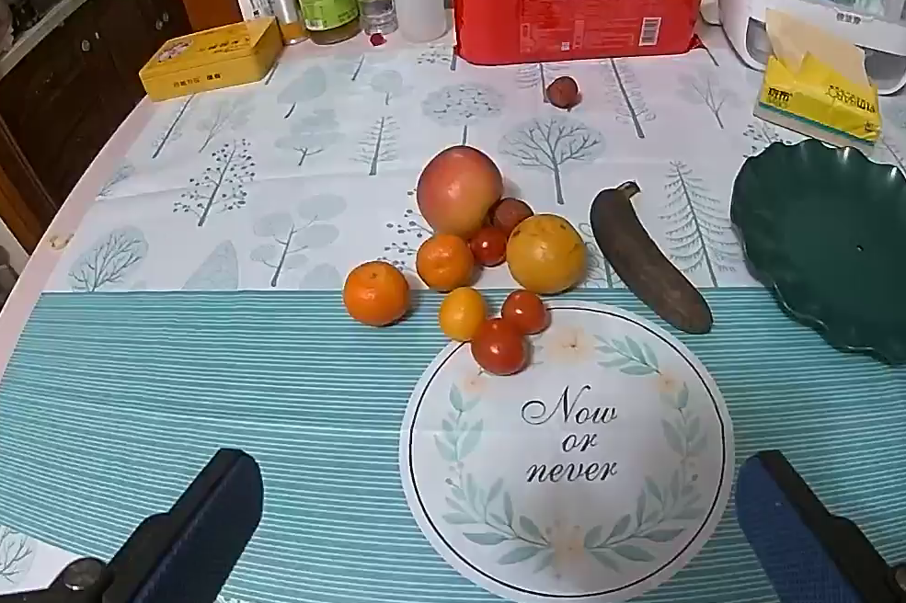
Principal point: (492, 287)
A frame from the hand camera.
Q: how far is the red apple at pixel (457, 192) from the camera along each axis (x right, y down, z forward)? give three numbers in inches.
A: (-1.0, -2.9, 15.6)
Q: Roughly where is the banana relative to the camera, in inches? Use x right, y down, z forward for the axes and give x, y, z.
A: (3.8, -1.2, 15.2)
